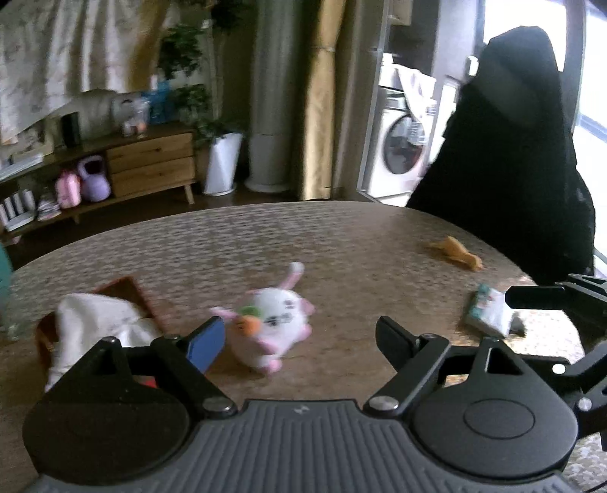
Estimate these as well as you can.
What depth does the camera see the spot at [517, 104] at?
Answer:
57.6 centimeters
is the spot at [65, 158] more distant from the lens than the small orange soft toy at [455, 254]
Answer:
Yes
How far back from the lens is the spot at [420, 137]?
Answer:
194.7 centimeters
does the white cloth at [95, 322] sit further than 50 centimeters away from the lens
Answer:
No
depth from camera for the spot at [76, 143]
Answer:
120.9 centimeters
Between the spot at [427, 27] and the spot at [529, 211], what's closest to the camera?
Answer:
The spot at [529, 211]
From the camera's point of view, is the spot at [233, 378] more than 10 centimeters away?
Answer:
Yes
